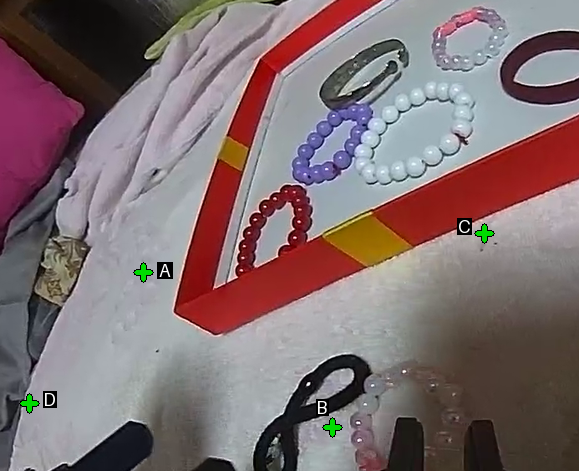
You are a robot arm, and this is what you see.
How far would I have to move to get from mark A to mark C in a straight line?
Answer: 35.4 cm.
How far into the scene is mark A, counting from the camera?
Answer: 46.9 cm.
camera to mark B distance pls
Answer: 19.5 cm.
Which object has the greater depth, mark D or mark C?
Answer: Mark D.
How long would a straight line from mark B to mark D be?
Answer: 65.6 cm.
